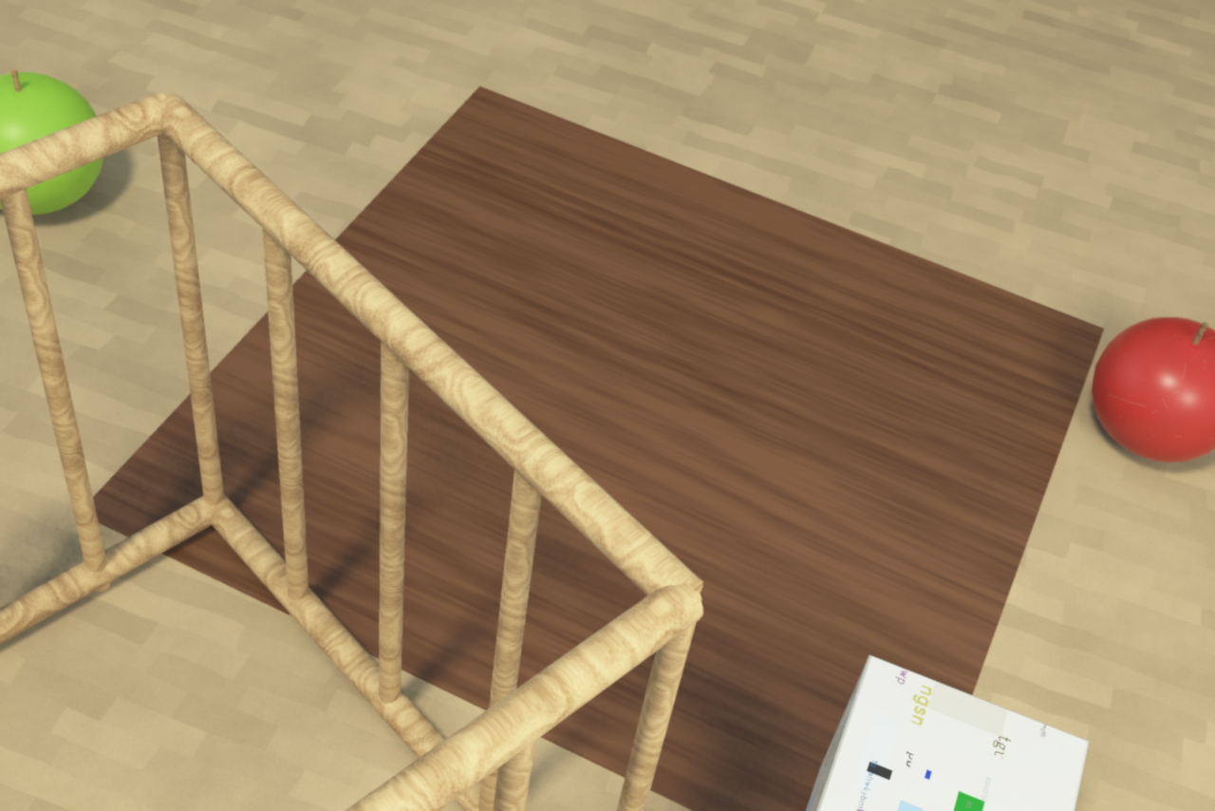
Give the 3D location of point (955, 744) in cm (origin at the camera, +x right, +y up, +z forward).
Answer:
(10.3, -10.0, 45.6)

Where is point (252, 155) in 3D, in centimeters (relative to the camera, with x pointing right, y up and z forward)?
(-16.2, 11.4, 70.5)

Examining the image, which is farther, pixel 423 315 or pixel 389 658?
pixel 423 315

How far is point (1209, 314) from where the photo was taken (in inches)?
27.78

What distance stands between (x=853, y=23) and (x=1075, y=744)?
48.2 centimetres

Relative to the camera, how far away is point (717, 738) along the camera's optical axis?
1.736 feet

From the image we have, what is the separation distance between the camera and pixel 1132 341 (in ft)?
2.026

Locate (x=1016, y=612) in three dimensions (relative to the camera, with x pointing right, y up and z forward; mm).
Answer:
(153, -77, 580)

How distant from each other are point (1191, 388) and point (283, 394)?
1.160 feet

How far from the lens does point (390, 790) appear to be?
295 mm

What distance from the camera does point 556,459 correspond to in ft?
1.164

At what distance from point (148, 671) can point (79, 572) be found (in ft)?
0.140

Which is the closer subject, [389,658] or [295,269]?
[389,658]

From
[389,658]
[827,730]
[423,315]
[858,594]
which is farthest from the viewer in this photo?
[423,315]

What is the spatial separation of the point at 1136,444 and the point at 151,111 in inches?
15.82

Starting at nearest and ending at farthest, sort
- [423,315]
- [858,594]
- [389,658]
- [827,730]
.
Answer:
[389,658]
[827,730]
[858,594]
[423,315]

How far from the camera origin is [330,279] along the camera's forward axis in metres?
0.389

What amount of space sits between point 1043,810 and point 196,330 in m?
0.295

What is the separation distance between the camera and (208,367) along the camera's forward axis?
507 mm

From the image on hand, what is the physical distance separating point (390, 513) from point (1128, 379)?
322 millimetres

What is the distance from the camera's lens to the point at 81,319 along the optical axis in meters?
0.625

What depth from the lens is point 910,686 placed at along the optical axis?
46.8 cm
